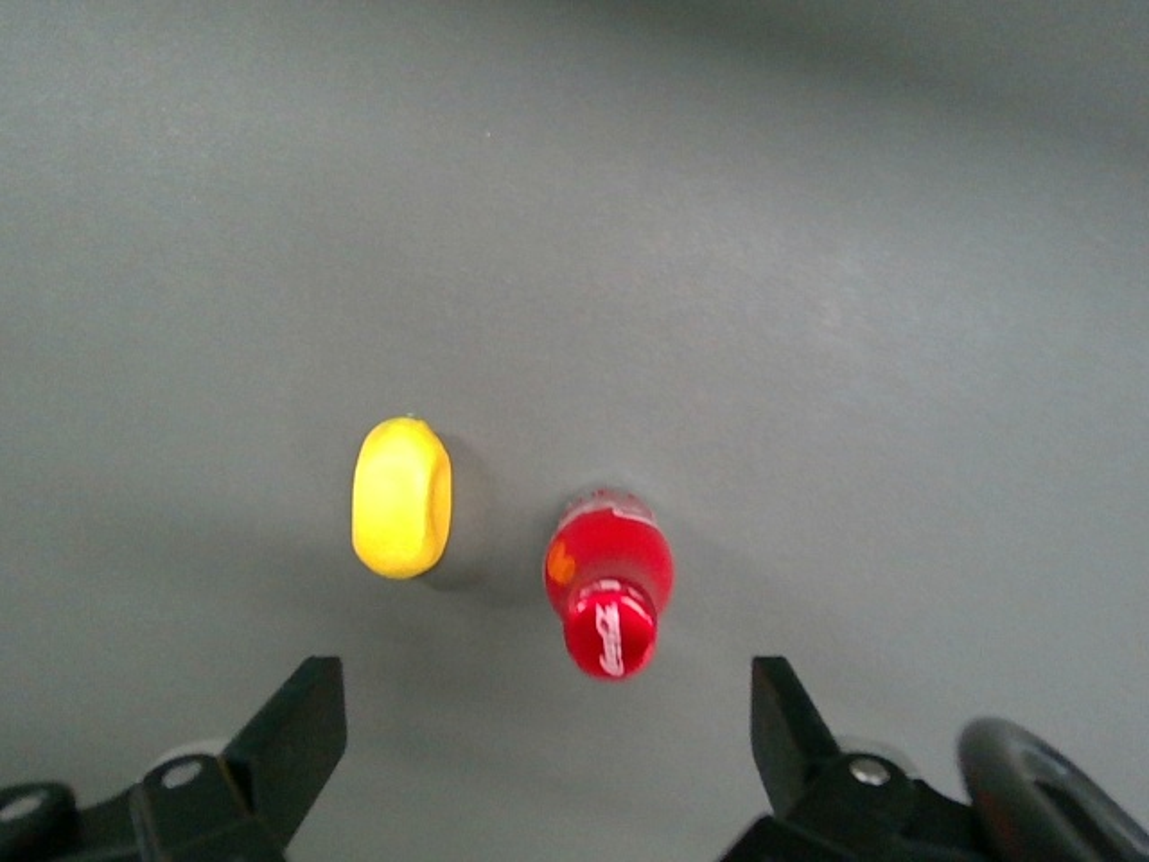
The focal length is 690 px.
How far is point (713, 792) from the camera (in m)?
0.373
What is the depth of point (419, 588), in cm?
37.2
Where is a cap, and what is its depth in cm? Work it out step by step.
Pixel: (613, 620)
Opposite edges: (610, 579), (610, 679)
Span in pixels = 679 - 579 = 100 px
Physical span ≈ 2.7 cm
Depth = focal length * physical span / span in pixels = 690 * 2.7 / 100 = 18.6 cm
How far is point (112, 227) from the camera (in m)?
0.371
